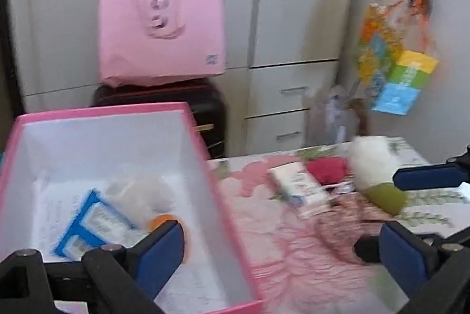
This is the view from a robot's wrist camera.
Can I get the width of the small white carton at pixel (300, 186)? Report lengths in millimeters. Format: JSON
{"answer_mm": 50}
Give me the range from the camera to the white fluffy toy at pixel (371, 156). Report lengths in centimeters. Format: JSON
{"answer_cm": 49.4}
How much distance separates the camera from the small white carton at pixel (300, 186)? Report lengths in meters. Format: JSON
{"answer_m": 0.497}
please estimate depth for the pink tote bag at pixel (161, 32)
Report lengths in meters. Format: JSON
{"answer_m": 0.915}
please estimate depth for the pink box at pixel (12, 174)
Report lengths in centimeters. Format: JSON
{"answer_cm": 32.8}
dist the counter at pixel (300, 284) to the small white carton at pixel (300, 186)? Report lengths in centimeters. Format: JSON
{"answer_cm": 14.2}
